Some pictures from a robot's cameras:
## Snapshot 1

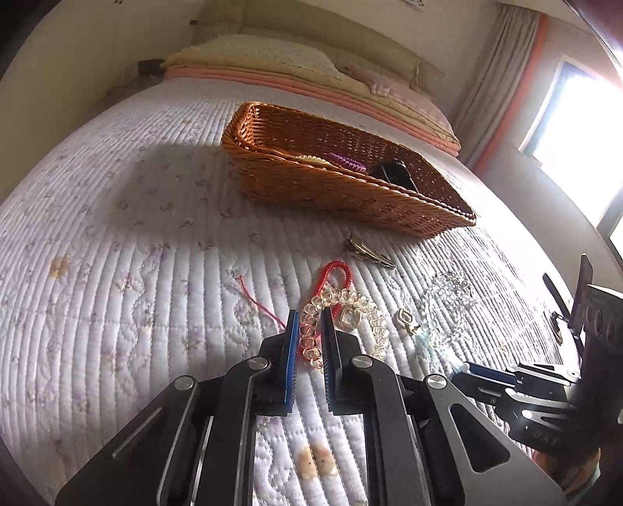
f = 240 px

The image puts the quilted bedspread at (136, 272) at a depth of 128 mm.
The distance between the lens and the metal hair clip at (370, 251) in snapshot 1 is 210 mm.
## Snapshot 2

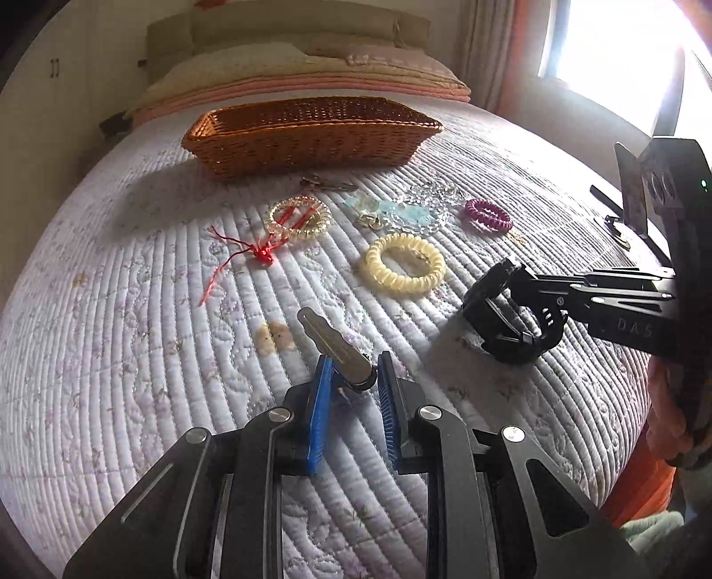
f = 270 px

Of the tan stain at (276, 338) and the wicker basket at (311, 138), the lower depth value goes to the tan stain.
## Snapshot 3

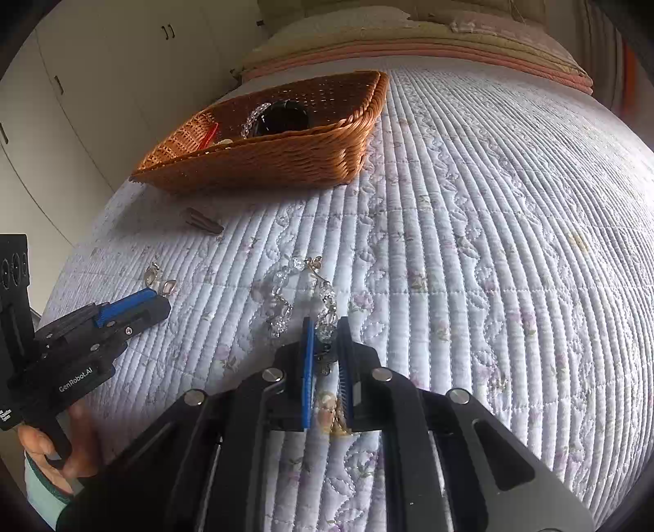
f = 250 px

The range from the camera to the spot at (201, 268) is 181 mm.
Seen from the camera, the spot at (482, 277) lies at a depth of 126 mm.
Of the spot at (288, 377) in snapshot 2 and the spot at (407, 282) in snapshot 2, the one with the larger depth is the spot at (407, 282) in snapshot 2.
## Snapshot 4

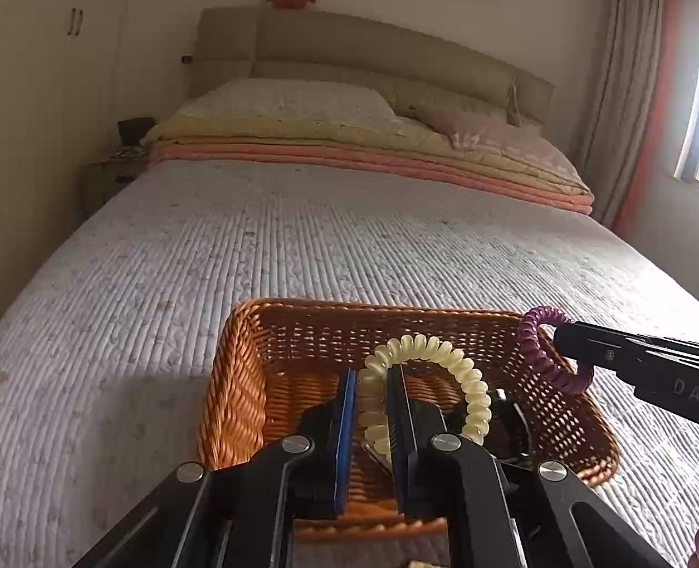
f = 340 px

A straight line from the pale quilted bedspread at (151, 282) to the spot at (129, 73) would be 1674 mm long.
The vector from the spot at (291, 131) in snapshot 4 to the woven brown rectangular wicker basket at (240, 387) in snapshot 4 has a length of 911 mm.
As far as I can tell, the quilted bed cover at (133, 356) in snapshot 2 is 121 mm from the camera.
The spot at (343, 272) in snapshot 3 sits 151 mm from the camera.
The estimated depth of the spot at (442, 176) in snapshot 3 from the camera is 185 mm.
